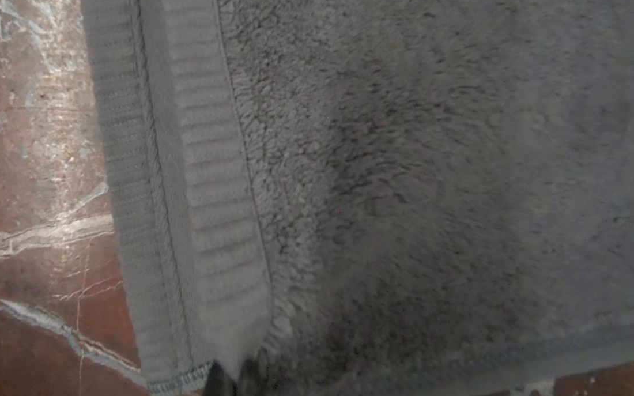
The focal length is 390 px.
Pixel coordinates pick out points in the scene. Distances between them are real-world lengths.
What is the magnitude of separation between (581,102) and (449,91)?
0.156 feet

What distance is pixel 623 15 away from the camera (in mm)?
154

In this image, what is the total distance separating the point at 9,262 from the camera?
0.428 feet

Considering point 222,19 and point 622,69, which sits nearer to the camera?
point 222,19

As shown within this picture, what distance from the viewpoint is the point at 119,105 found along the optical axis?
0.124m

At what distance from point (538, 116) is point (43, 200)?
0.178 m

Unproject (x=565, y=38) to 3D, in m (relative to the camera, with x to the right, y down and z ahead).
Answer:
(0.080, -0.051, 0.148)

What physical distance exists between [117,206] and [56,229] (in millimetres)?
28

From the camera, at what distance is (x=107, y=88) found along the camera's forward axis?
0.122 m

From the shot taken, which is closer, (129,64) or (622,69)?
(129,64)

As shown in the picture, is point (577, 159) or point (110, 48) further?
point (577, 159)

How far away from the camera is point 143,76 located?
0.124 metres

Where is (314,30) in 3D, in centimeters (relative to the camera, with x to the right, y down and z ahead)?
(-0.2, -5.0, 12.2)

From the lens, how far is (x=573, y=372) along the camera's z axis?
17.8 cm

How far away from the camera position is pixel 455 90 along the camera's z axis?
0.138 meters

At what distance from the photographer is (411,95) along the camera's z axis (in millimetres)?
133

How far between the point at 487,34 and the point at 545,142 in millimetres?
39

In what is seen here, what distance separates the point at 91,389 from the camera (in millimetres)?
148

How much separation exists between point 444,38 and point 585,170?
66 mm

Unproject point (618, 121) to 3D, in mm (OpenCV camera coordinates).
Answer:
(99, -26, 158)

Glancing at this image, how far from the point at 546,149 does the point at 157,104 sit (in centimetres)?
13.2
